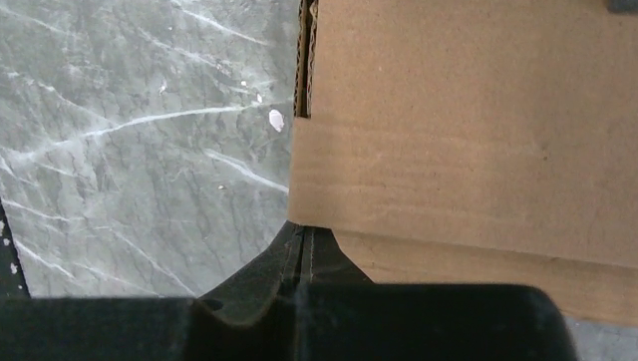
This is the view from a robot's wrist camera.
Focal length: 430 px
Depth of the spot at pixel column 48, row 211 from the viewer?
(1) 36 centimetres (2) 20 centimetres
(2)
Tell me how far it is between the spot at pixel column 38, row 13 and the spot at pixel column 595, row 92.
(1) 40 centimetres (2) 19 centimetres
(2)
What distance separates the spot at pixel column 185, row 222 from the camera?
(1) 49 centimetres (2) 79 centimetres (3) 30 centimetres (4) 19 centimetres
(4)
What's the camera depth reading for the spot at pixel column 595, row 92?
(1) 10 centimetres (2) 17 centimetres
(1)
